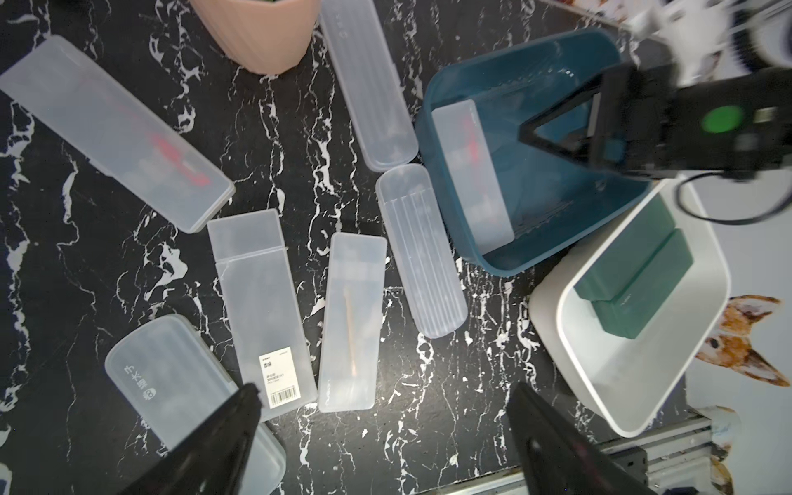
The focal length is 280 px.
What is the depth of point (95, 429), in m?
0.274
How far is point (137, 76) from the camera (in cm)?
29.3
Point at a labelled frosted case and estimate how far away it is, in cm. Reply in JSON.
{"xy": [103, 116], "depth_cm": 26.4}
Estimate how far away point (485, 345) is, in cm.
41.1
